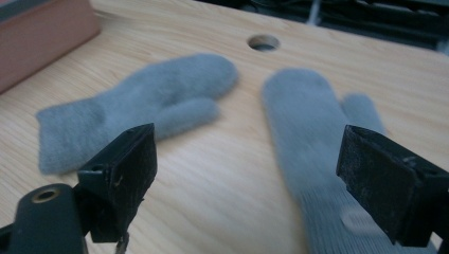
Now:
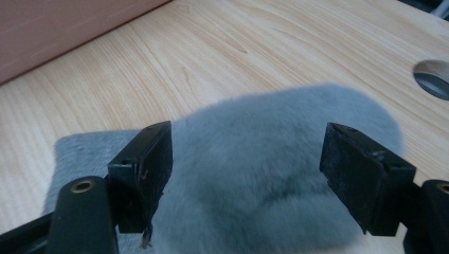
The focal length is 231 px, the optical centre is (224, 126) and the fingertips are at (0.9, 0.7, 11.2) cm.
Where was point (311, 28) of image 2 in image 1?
[189, 33]
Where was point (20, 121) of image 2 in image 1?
out of view
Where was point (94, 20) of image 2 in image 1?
[39, 55]
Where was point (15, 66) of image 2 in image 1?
out of view
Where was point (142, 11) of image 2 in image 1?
[74, 45]
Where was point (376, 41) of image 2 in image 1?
[226, 32]
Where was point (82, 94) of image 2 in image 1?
[42, 100]
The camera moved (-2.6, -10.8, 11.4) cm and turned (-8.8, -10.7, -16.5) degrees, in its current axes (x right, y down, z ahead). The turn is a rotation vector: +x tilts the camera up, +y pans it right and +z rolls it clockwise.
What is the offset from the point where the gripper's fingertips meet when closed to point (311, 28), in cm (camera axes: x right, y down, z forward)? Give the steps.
In image 1: (189, 33)
Lens distortion: small
With the camera's turn undone = (189, 33) rotated by (8.8, 10.7, 16.5) degrees = (266, -11)
Parallax in x = 266 - 311 = -45 px
Pixels from centre = 266 - 224 = 42 px
Depth = (focal length · move right - pixels from centre · move ahead) / parallax = (231 · (-2.6) - 42 · 11.4) / (-45) = (-600.6 - 478.8) / (-45) = -1079.4 / (-45) = 24.0 cm
Right of the camera ≈ 9.2 cm
Down from the camera ≈ -10.4 cm
Offset = (right, down, depth) - fingertips = (9.2, -10.4, 24.0) - (0.9, 0.7, 11.2) = (8.3, -11.1, 12.8) cm
Would the fingertips close on that exact spot? no
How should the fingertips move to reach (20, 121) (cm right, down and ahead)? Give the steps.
In image 1: out of view, so can't triangulate
Depth ≈ 18.6 cm
Right of the camera ≈ -16.6 cm
Down from the camera ≈ -0.5 cm
Offset = (right, down, depth) - fingertips = (-16.6, -0.5, 18.6) - (0.9, 0.7, 11.2) = (-17.5, -1.2, 7.4) cm
Would the fingertips close on that exact spot? no
